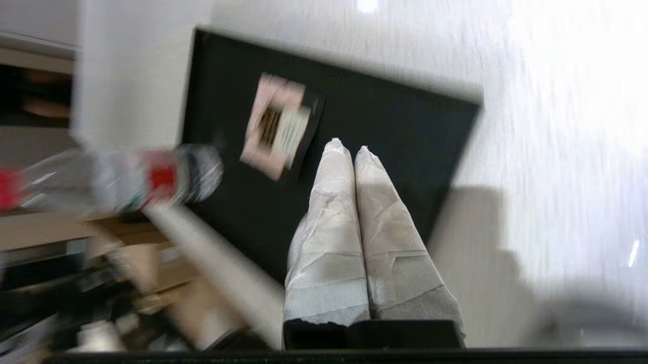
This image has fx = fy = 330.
Estimate, in the real 3D scene, the distance from the tray @ column 384, row 132 to the surface at column 271, row 240. Tell me briefly.
0.19 meters
Quick one: depth of the tray @ column 384, row 132? Answer in a sentence.
Its depth is about 0.28 meters.
Identify whichever of the surface at column 40, row 176 and the surface at column 620, row 135 lies farther from the camera. Answer in a sentence.
That's the surface at column 40, row 176.
Can you measure the surface at column 40, row 176 to the surface at column 112, row 60? Tell me briefly.
0.47 meters
Could you estimate how much farther the surface at column 112, row 60 is from the camera than the surface at column 442, row 253? Tell me briefly.
Something like 0.40 meters.
If you stretched a string from the surface at column 442, row 253 straight to the surface at column 524, row 232, how long would it be? Answer in a sentence.
I'd say 0.06 meters.
Along the viewing direction, how far away is the surface at column 271, row 240? Tell me briefly.
Depth: 0.38 meters.
